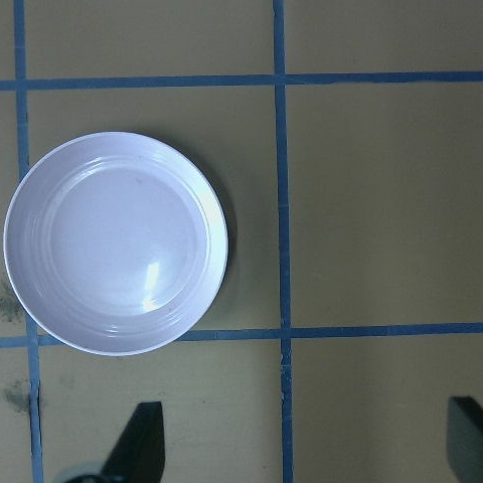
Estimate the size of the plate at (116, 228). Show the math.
Actual size: about 19.8 cm
Opposite edges: (3, 243), (226, 243)
Apparent size = 226 - 3 = 223 px
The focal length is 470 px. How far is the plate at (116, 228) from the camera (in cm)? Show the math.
Depth = focal length * actual size / apparent size = 470 * 19.8 / 223 = 41.7 cm
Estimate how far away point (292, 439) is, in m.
0.45
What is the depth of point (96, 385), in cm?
44.4
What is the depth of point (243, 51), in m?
0.43
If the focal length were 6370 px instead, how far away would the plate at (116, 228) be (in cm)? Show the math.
Depth = focal length * actual size / apparent size = 6370 * 19.8 / 223 = 565.6 cm
